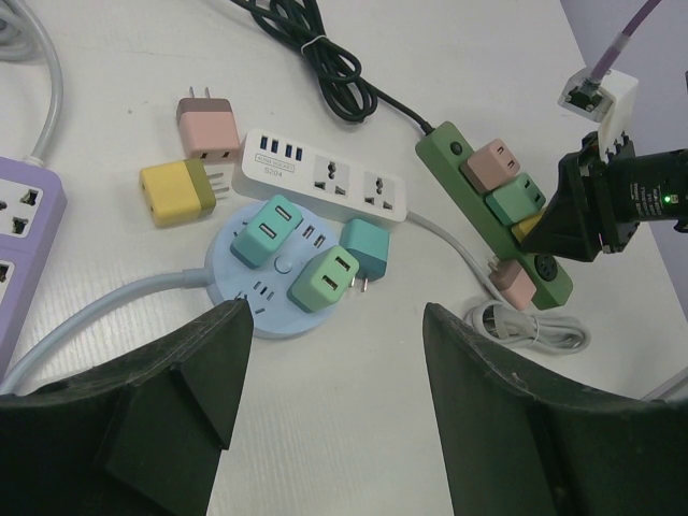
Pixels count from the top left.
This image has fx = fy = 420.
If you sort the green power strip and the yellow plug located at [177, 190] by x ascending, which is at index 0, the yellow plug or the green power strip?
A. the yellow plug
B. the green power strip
A
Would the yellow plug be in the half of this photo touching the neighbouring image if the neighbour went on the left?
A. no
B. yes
B
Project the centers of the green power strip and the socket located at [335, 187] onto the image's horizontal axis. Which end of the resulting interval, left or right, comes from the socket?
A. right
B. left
B
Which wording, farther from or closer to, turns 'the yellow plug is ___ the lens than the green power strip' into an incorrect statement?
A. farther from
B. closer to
A
